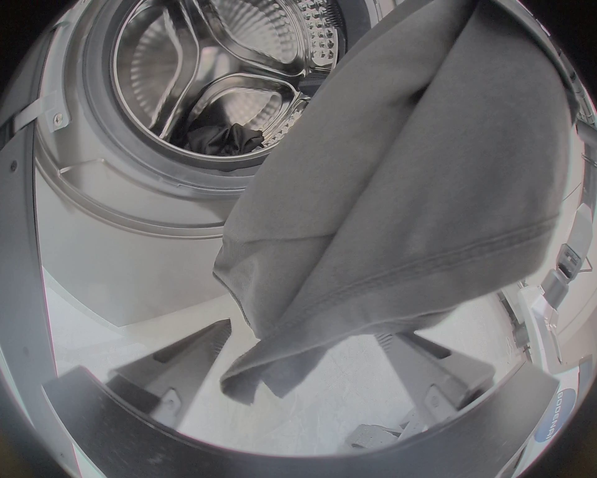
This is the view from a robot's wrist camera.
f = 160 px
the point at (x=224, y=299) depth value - 37 cm.
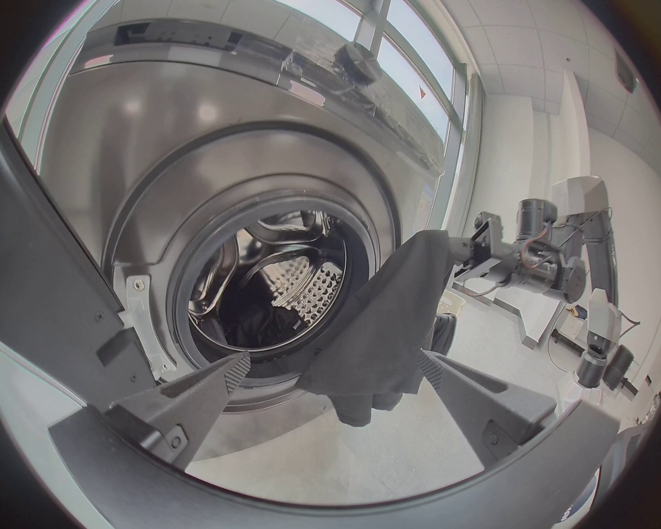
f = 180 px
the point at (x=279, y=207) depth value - 17 cm.
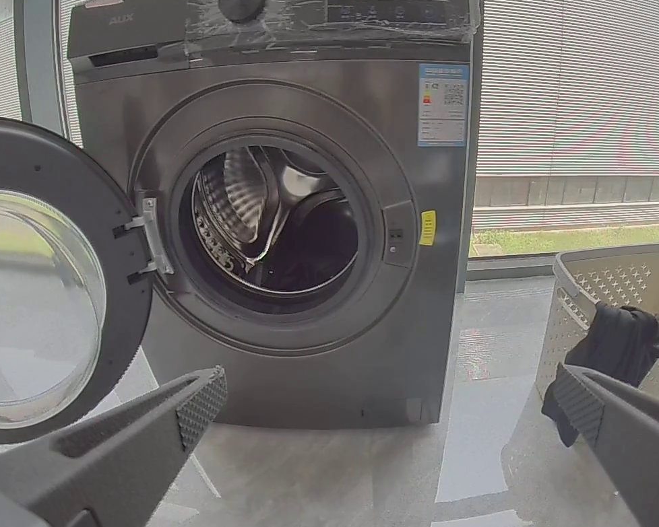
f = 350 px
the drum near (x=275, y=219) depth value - 83 cm.
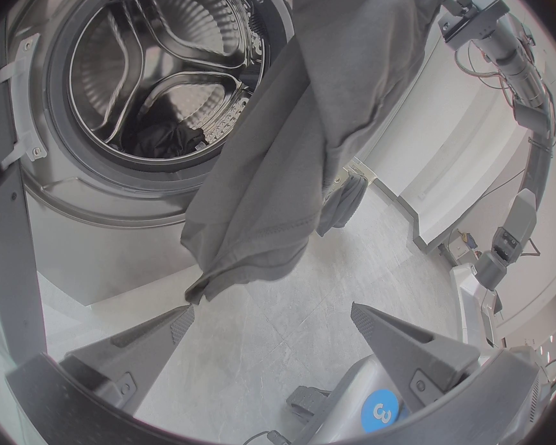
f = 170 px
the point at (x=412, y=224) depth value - 191 cm.
